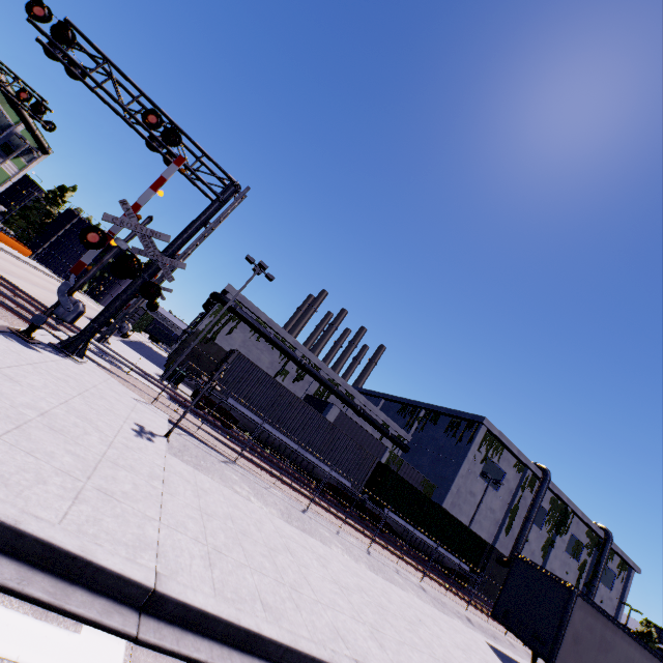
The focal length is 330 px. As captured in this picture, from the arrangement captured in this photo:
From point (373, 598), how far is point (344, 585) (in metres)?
1.33

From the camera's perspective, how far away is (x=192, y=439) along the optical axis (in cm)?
1274

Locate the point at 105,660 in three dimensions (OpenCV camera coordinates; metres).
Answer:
(-2.04, 2.97, 2.99)

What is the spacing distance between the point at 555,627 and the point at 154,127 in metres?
23.8

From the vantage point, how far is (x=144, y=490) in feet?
19.2

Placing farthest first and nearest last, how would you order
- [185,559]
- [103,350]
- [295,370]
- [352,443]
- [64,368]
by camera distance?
1. [295,370]
2. [352,443]
3. [103,350]
4. [64,368]
5. [185,559]

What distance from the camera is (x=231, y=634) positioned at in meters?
4.13

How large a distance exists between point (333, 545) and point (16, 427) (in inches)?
453

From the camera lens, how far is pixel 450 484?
1407 inches

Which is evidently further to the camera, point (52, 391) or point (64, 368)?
point (64, 368)

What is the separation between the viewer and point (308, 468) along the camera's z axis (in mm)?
20797

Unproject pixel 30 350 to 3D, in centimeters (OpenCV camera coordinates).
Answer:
(-806, 51, 888)

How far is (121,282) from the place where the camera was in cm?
7581

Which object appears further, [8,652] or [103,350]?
[103,350]

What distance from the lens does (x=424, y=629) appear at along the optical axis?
9438 mm

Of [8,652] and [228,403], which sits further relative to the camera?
[228,403]

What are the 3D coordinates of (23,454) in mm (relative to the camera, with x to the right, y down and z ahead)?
(-4162, 1658, 4477)

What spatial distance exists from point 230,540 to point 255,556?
0.58 metres

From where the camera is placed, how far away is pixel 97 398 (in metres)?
8.98

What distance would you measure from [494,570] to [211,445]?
41534 millimetres

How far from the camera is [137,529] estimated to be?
4.62m

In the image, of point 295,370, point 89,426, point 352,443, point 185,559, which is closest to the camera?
point 185,559

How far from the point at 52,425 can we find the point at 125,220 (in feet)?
24.0
